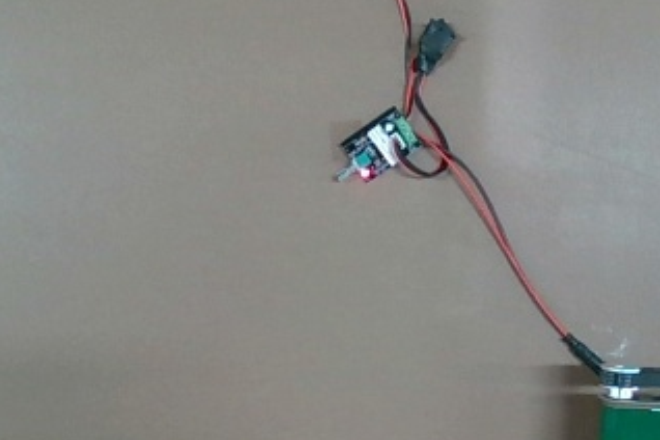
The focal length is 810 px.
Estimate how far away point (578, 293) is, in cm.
61.1
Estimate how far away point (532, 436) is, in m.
0.618
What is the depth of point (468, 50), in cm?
59.7
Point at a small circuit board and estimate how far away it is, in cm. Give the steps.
Position in the image: (376, 148)
Endpoints: (341, 170), (409, 126)
Size in the image = √((409 - 341)² + (170 - 126)²) = 81 px
Real size ≈ 6.0 cm
Distance from the camera = focal length · real size / size in the image = 810 · 6.0 / 81 = 60.0 cm
